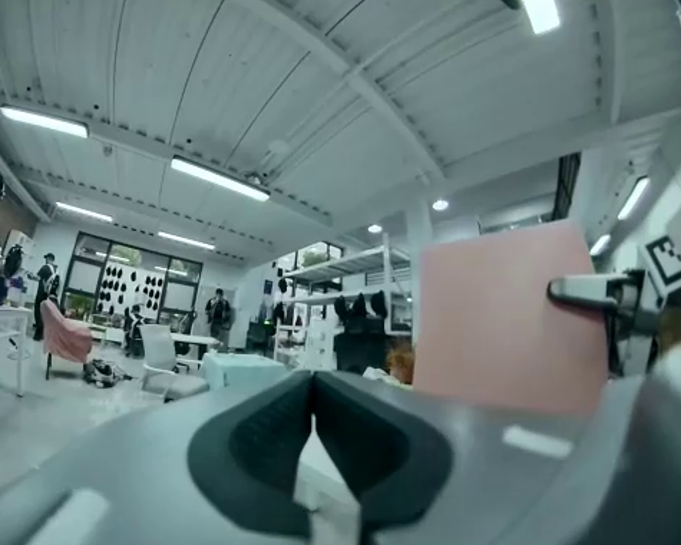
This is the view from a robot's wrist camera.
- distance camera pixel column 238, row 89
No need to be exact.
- 140 cm
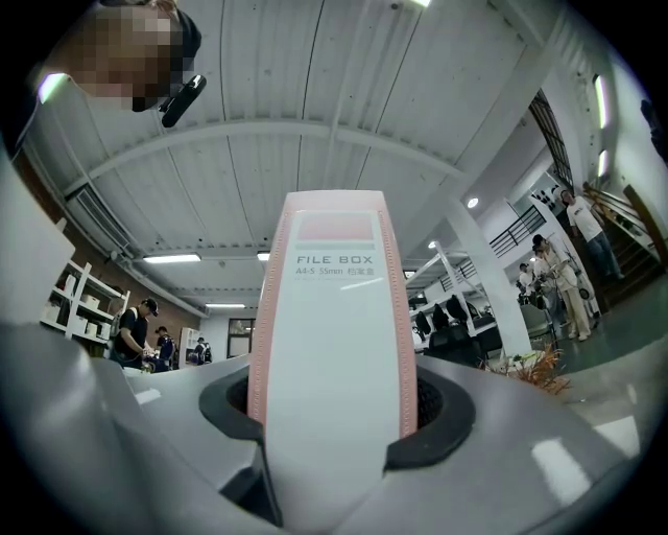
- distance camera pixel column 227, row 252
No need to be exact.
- 247 cm
